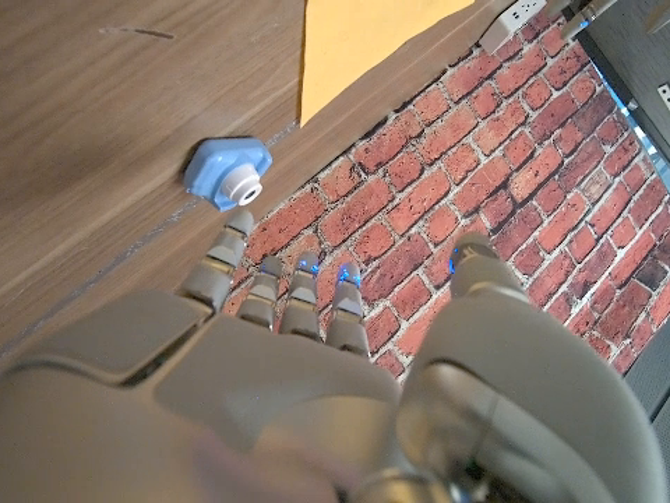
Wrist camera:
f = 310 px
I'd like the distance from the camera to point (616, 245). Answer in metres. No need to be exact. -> 0.81 metres from the camera.
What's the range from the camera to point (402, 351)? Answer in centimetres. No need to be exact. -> Roughly 63 centimetres.
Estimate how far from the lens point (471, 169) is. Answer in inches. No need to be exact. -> Somewhere near 29 inches.
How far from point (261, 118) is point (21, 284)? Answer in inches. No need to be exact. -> About 9 inches, straight-line.
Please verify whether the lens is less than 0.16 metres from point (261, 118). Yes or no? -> No.
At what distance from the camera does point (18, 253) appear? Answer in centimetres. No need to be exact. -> 21 centimetres, roughly.
